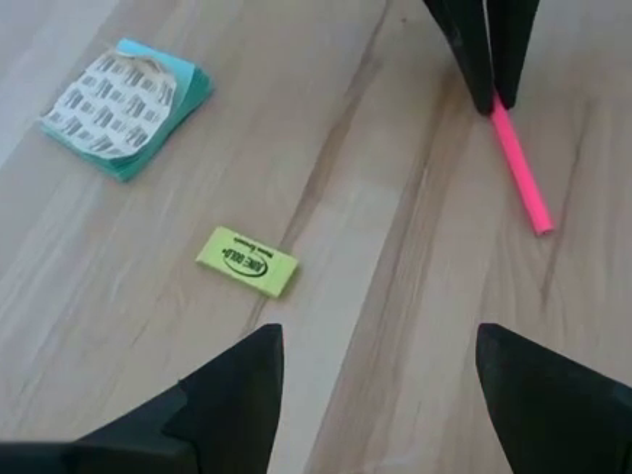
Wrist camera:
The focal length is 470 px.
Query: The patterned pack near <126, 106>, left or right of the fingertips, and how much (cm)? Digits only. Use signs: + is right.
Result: -13.2
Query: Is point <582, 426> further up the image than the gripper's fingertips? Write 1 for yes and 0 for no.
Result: 0
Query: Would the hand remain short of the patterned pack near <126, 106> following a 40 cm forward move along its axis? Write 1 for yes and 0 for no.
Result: 0
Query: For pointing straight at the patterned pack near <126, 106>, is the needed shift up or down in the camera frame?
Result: up
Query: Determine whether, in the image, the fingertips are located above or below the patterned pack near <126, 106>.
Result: below
